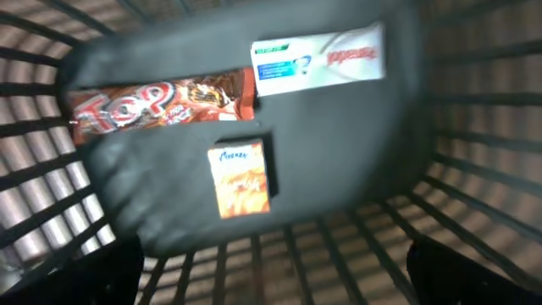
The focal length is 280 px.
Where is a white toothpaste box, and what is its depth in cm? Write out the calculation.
Pixel: (320, 62)
Edge pixels: (254, 69), (383, 50)
Span in pixels = √((383 − 254)² + (69 − 50)²) = 130 px
Physical span ≈ 12.2 cm
Distance = focal length × physical span ÷ span in pixels = 280 × 12.2 ÷ 130 = 26.3 cm
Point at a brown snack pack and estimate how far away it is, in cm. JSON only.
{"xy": [161, 103], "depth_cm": 25.9}
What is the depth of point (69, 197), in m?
0.244
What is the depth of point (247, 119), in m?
0.269
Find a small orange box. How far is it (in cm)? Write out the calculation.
Pixel: (243, 180)
Edge pixels: (234, 143), (245, 214)
Span in pixels = √((245 − 234)² + (214 − 143)²) = 72 px
Physical span ≈ 7.3 cm
Distance = focal length × physical span ÷ span in pixels = 280 × 7.3 ÷ 72 = 28.4 cm
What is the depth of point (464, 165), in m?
0.261
